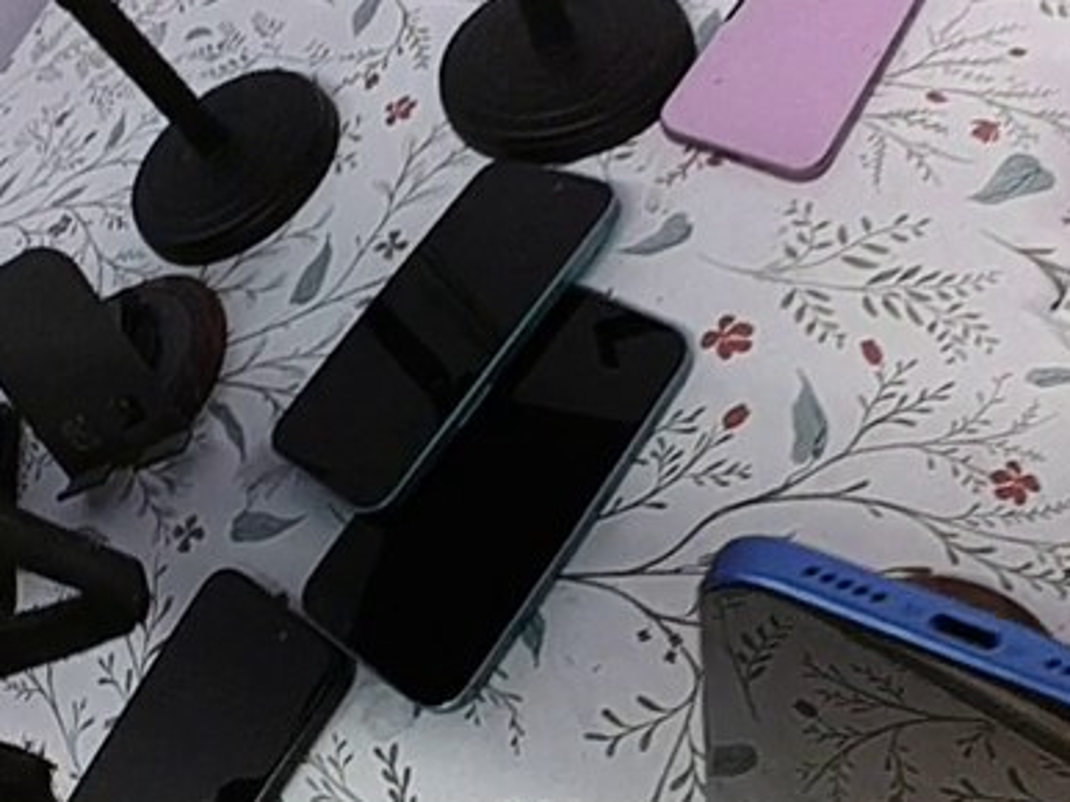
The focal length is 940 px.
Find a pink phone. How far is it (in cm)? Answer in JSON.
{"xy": [775, 95], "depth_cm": 32.9}
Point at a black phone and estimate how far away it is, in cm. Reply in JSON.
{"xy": [247, 684], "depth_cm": 30.5}
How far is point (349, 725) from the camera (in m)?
0.294
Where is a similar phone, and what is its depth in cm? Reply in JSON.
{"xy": [880, 706], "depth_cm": 11.4}
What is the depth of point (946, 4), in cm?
32.7
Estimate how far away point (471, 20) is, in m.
0.398
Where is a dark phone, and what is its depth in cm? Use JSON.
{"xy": [515, 236], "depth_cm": 33.5}
